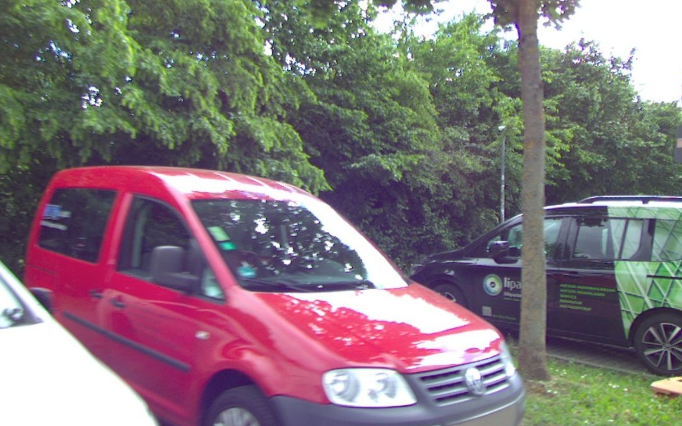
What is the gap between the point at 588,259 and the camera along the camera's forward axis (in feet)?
24.5

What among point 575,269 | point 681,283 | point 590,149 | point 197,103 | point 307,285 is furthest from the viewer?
point 590,149

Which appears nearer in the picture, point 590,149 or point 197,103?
point 197,103

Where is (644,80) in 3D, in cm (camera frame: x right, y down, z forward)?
(1154, -487, 2592)

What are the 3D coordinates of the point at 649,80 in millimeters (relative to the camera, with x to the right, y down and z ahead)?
(11735, -4886, 25941)

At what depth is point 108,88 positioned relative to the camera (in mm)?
9334

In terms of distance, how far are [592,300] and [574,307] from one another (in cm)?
22

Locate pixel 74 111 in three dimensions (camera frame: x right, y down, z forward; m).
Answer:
(-4.06, -1.50, 9.28)

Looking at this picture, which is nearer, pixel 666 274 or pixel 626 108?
pixel 666 274

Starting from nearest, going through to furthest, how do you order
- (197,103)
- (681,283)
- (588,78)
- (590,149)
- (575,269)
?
1. (681,283)
2. (575,269)
3. (197,103)
4. (590,149)
5. (588,78)

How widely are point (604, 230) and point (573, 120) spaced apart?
13554 millimetres

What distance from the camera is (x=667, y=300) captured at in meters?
6.95

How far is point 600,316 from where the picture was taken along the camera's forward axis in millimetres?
7353

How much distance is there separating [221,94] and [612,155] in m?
14.9

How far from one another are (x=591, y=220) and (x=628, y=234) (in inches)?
16.5

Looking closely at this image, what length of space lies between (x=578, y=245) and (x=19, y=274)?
6349 mm

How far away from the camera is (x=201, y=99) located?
9.67m

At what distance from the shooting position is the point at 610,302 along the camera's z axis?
7.29m

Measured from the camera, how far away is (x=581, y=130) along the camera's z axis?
20.3 meters

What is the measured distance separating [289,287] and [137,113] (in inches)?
266

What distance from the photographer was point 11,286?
2896 millimetres

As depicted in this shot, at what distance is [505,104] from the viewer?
18.0m

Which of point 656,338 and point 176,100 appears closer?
point 656,338
